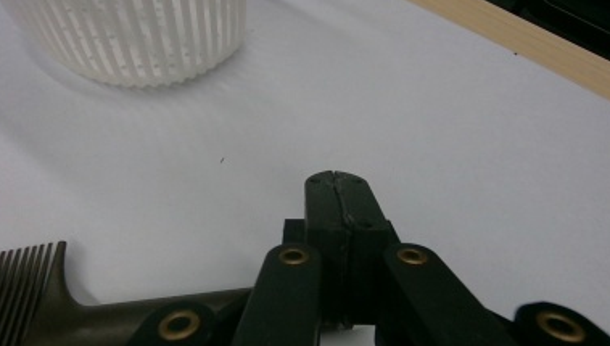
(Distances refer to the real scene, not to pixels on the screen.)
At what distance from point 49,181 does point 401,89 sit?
0.604ft

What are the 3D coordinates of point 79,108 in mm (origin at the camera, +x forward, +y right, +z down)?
(172, -111, -32)

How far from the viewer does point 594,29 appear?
729mm

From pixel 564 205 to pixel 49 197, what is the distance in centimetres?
24.4

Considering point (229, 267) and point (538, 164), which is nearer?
point (229, 267)

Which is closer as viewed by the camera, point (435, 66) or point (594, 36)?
point (435, 66)

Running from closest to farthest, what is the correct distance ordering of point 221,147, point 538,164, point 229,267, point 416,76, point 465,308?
point 465,308, point 229,267, point 221,147, point 538,164, point 416,76

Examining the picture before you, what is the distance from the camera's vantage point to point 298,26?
0.225 metres

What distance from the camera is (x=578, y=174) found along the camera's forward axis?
7.52 inches

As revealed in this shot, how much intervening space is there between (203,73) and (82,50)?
5.6 centimetres

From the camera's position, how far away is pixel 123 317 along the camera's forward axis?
113 mm

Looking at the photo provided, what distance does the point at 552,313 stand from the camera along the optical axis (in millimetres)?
58

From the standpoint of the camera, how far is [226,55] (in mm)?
193

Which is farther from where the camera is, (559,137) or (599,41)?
(599,41)

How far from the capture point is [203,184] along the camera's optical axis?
158mm

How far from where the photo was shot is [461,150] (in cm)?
18.8

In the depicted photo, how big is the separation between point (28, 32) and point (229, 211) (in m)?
0.138

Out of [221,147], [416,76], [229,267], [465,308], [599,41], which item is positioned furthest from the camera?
[599,41]

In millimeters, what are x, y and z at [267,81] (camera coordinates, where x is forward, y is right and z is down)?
(196, -21, -51)

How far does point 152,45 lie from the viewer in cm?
16.1

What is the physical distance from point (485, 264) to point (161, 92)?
17.8 centimetres

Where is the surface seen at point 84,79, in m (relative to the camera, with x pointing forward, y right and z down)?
(0.181, -0.115, -0.049)
